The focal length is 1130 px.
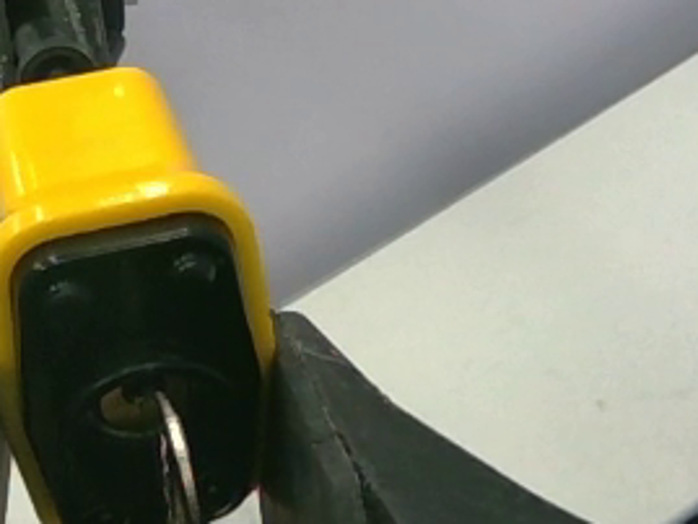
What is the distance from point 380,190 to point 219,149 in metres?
0.138

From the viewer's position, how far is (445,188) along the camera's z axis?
90.3 centimetres

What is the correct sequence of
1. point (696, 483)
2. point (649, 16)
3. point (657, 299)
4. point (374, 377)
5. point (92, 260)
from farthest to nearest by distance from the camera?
point (649, 16) → point (374, 377) → point (657, 299) → point (696, 483) → point (92, 260)

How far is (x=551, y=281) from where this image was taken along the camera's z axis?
2.498ft

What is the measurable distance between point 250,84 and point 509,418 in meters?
0.290

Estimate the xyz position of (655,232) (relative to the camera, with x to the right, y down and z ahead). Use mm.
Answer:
(189, -20, 753)

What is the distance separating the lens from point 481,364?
73.7 cm

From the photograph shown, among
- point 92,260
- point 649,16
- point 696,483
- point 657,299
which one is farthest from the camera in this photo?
point 649,16

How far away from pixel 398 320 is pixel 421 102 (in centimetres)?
17.0

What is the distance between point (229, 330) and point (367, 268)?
2.401ft

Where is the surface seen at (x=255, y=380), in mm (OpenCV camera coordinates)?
(-10, 12, 119)

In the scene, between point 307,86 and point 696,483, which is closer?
point 696,483

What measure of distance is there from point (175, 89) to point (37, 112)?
2.188ft

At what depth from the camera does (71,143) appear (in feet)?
0.390

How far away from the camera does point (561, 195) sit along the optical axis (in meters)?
0.813

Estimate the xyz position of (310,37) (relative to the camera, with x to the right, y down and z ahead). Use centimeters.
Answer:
(-2.9, -15.8, 79.3)

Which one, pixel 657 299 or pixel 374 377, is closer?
pixel 657 299

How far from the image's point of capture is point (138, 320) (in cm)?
11.1

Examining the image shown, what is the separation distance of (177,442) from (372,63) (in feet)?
2.387

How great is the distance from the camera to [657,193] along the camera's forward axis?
2.545 feet

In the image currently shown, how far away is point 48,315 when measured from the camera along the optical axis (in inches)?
4.24

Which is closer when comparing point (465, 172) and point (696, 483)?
point (696, 483)

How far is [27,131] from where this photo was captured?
122 millimetres
